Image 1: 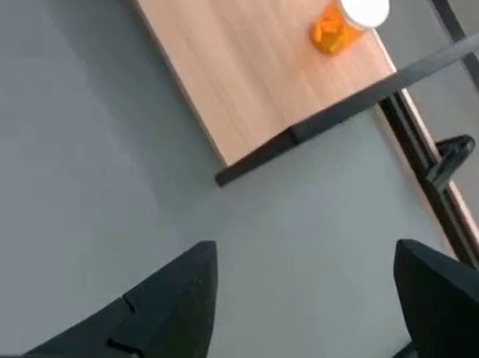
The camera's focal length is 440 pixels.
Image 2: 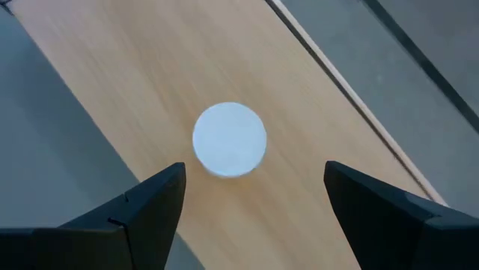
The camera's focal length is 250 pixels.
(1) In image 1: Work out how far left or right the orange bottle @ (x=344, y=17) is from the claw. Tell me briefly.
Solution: Just about 4.3 cm to the right.
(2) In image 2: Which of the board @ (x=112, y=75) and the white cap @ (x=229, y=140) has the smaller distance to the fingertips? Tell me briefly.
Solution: The nearer one: the white cap.
